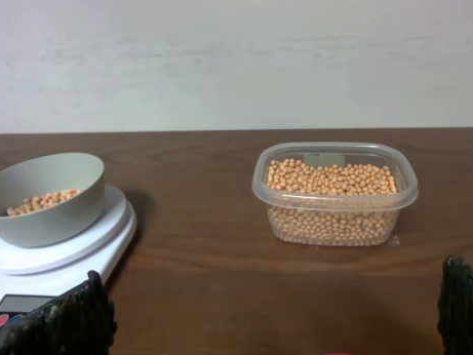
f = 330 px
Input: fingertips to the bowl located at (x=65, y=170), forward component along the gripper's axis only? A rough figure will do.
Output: Roughly 27 centimeters ahead of the tips.
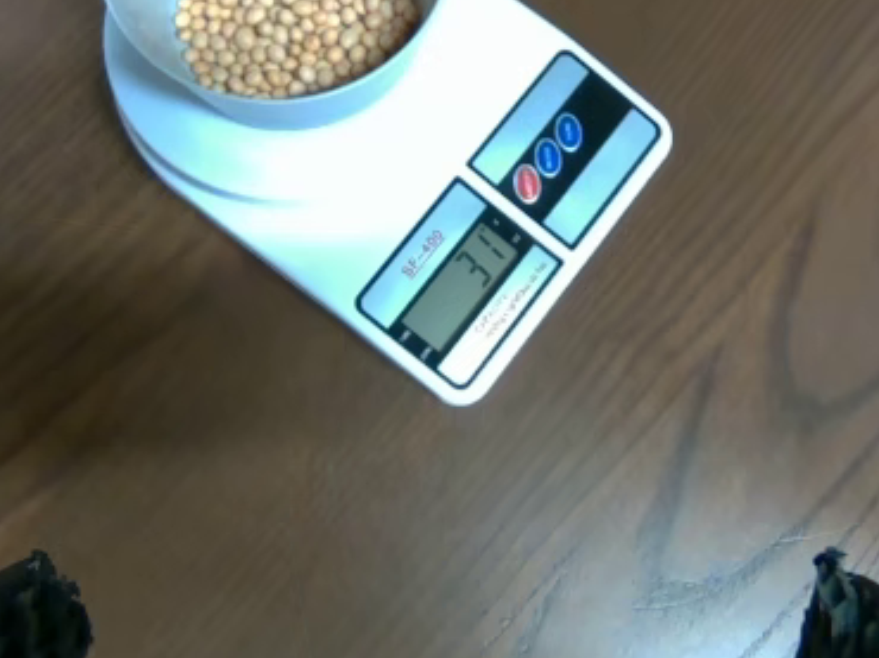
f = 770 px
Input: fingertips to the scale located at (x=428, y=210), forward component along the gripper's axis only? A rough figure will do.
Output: Roughly 23 centimeters ahead of the tips.
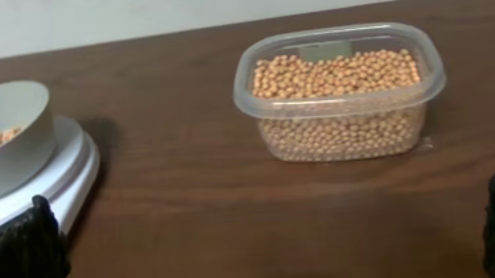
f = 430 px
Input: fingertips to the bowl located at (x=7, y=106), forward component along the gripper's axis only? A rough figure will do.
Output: Roughly 27 centimeters ahead of the tips.
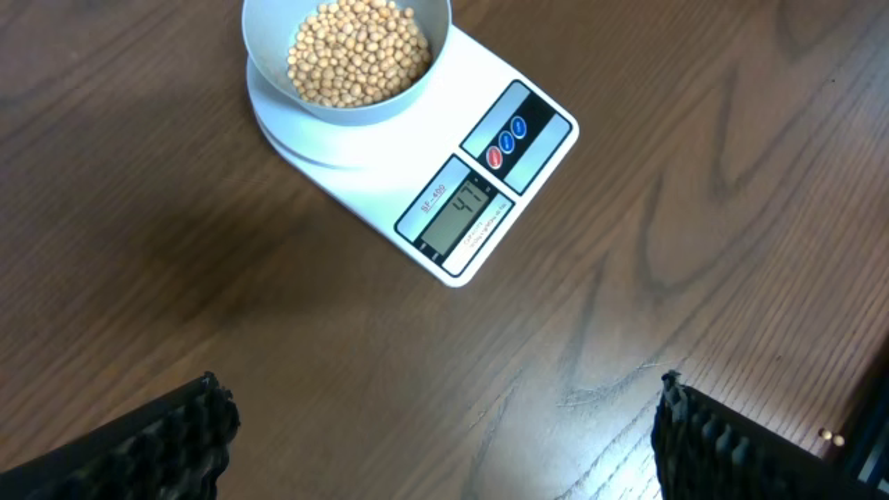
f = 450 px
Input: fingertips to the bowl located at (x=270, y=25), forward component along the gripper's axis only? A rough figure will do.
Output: Roughly 23 centimeters ahead of the tips.
